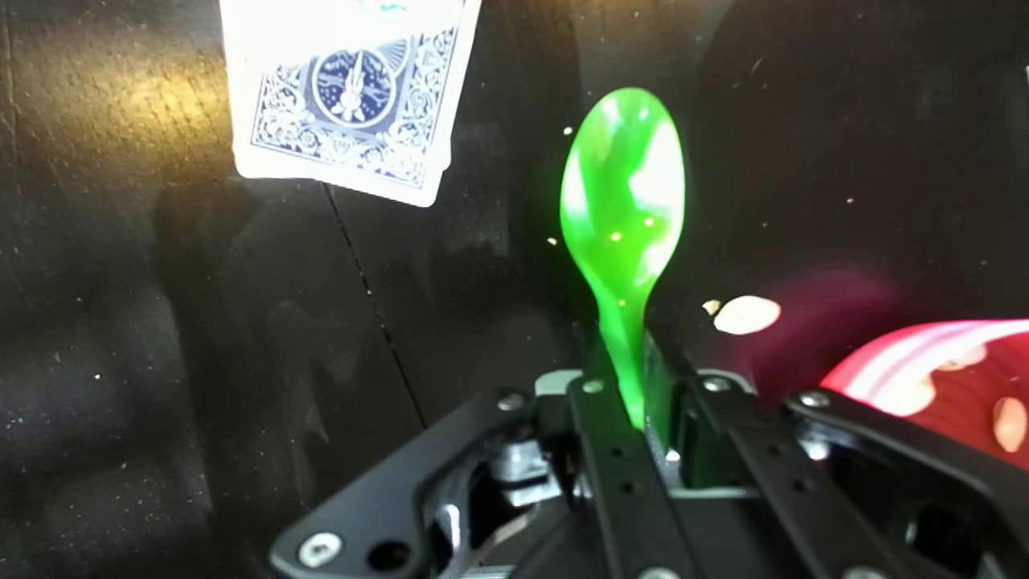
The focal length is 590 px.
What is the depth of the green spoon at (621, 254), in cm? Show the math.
True size ≈ 2.7 cm
Opposite edges: (567, 245), (667, 263)
Size in pixels = sqrt((667 - 567)^2 + (263 - 245)^2) = 102 px
Depth = focal length * true size / size in pixels = 590 * 2.7 / 102 = 15.6 cm
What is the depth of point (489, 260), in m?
0.20
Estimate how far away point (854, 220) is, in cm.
19.9
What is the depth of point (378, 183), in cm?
18.9
